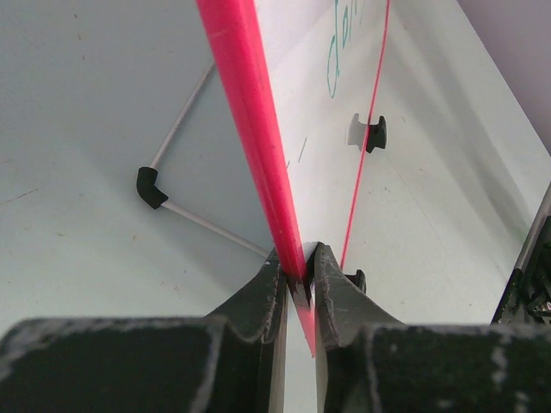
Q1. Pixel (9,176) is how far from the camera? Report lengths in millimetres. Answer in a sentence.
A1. Along the camera's viewing axis, pixel (9,176) is 197 mm out.

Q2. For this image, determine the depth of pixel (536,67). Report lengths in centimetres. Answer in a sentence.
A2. The camera sees pixel (536,67) at a depth of 61.7 cm.

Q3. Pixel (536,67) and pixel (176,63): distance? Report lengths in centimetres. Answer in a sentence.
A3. Pixel (536,67) and pixel (176,63) sit about 65.4 cm from each other.

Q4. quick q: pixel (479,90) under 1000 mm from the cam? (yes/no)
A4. Yes

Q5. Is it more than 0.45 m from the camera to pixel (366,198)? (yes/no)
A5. No

